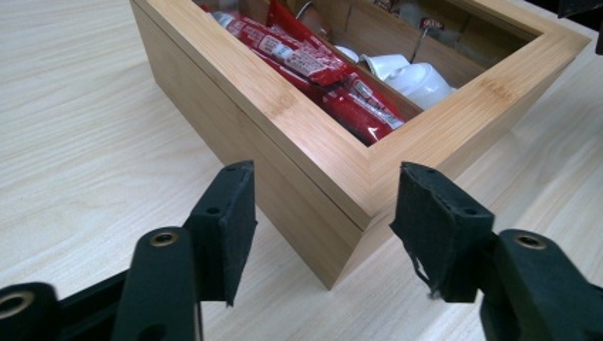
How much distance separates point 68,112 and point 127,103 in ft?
0.140

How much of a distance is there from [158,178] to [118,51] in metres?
0.165

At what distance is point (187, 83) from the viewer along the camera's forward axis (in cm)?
20.4

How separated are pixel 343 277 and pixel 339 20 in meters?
0.213

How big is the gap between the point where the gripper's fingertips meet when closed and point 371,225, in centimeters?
2.3

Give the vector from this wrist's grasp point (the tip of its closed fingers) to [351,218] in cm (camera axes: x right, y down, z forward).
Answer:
(1.0, 1.1, 0.8)

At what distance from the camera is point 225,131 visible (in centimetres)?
18.8

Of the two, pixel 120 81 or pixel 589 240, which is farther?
pixel 120 81

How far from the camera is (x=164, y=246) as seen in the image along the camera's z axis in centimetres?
6.6

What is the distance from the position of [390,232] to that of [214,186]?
0.126m

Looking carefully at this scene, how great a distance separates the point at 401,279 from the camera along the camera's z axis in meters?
0.186

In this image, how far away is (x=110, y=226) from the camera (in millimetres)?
189

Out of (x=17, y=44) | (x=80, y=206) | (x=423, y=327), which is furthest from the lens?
(x=17, y=44)

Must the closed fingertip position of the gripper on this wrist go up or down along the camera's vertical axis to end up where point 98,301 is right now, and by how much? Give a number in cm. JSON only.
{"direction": "down", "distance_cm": 1.9}

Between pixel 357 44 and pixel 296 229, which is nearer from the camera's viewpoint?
pixel 296 229

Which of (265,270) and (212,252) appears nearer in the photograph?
(212,252)

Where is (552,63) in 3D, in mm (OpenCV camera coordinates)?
(154, -66, 187)

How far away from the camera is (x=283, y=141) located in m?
0.135

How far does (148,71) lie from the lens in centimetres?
28.2

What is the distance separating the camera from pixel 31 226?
0.184 m

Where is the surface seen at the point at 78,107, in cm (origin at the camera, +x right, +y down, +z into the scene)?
(-18.0, -5.1, 24.7)

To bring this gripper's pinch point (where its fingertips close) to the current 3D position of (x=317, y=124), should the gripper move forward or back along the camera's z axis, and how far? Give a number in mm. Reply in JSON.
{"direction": "forward", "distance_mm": 22}

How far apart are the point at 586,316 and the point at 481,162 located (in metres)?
0.229

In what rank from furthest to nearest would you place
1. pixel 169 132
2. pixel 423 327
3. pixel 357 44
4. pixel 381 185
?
1. pixel 357 44
2. pixel 169 132
3. pixel 423 327
4. pixel 381 185

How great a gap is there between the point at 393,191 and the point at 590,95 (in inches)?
13.81

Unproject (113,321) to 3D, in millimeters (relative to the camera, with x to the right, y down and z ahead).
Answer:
(-38, 30, 61)

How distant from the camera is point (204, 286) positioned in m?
0.076
